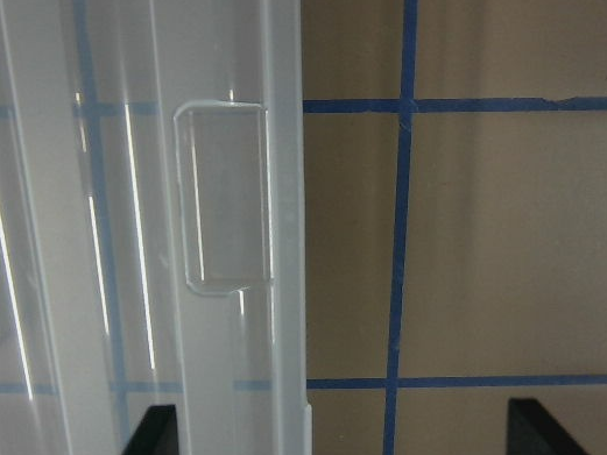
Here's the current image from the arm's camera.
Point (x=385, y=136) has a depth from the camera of 41 cm.
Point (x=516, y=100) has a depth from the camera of 41 cm.
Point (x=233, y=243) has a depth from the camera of 44 cm.
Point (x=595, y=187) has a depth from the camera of 43 cm.
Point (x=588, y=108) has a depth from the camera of 41 cm.
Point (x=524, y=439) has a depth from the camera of 14 cm.
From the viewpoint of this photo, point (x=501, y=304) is 46 cm away.
